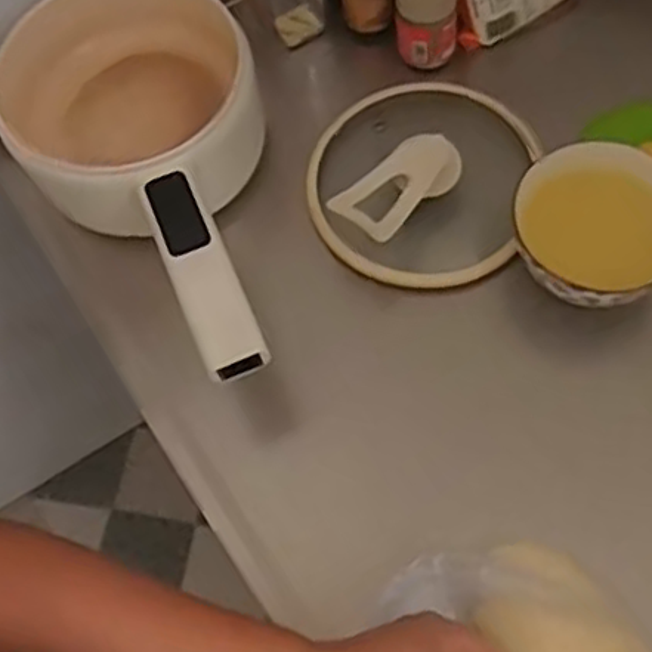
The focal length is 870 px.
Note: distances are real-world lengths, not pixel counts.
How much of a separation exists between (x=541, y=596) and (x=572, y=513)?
337 mm

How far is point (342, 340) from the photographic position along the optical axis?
77.1 cm

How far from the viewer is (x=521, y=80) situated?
80.5cm

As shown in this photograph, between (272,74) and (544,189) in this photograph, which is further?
(272,74)

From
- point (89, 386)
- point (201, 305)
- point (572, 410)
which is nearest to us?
point (201, 305)

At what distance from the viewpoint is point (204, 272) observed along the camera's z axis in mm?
610

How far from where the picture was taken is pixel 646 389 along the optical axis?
83.1 cm

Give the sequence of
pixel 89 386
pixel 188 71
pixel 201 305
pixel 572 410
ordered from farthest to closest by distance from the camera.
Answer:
pixel 89 386, pixel 572 410, pixel 188 71, pixel 201 305

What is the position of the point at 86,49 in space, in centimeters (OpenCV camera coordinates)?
(-20.2, -23.4, 74.9)

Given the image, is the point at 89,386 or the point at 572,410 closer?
the point at 572,410

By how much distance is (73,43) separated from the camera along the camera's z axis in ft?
2.437

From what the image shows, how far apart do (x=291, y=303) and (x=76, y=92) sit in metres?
0.258

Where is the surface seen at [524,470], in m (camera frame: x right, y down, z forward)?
(0.202, 0.147, 0.877)

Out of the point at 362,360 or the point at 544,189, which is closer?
the point at 544,189

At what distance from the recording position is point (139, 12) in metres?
0.744

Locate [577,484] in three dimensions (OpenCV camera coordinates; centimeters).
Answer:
(25.3, 15.9, 86.2)

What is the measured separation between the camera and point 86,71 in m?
0.756

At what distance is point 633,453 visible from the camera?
84.0 centimetres

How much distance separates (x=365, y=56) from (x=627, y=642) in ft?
1.799

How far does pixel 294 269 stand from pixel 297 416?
131 millimetres

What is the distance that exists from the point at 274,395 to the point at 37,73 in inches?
13.37

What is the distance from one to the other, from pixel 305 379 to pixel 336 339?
0.046m

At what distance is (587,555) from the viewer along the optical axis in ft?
2.800
